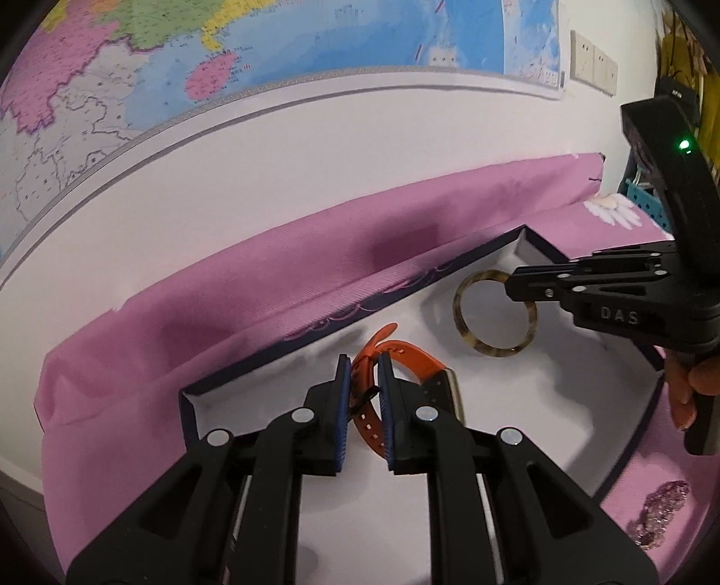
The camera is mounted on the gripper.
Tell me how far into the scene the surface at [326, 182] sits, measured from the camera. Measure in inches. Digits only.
8.5

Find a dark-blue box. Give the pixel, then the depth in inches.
[450, 266], 7.6 inches

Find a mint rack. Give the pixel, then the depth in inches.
no mint rack in view

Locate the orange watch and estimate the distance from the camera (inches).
[407, 355], 6.1 inches

